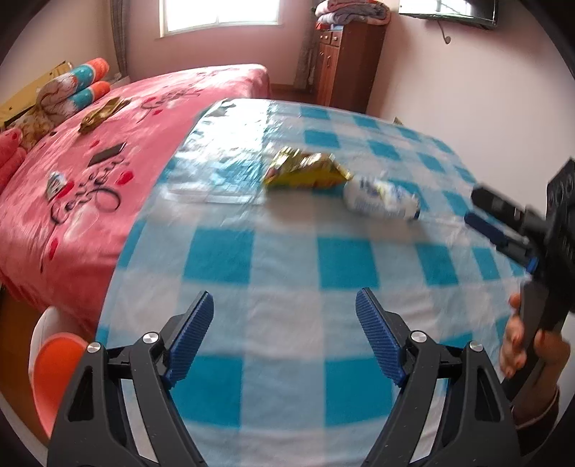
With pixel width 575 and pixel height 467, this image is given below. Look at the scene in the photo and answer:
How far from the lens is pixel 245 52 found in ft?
6.087

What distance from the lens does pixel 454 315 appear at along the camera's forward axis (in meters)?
0.164

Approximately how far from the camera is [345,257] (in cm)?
19.5

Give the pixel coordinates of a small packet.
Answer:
[56, 181]

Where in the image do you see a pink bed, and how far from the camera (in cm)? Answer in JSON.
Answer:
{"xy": [108, 151], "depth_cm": 48.8}

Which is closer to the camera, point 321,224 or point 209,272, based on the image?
point 209,272

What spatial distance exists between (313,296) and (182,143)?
0.913ft

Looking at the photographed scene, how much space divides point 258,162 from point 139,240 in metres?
0.169

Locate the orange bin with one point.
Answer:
(54,374)

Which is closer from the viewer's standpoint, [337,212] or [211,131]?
[337,212]

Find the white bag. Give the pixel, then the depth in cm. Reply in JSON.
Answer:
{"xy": [381, 199], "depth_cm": 22.2}

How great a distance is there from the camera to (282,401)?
0.388ft

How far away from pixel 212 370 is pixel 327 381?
8.1cm

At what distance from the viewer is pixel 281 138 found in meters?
0.311

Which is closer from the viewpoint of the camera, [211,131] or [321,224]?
[321,224]

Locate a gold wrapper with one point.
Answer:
(101, 113)

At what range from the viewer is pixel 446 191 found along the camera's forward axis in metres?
0.291

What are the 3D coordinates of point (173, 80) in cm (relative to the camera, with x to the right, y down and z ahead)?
(-71.3, -99.4, 102.6)

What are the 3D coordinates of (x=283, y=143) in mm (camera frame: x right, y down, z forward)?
(-1, -134, 303)

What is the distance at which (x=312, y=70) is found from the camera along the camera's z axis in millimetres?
1938

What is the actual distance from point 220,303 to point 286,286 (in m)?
0.054

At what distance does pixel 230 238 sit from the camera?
7.66 inches

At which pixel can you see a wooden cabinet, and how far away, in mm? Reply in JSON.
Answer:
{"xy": [345, 65], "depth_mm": 1181}
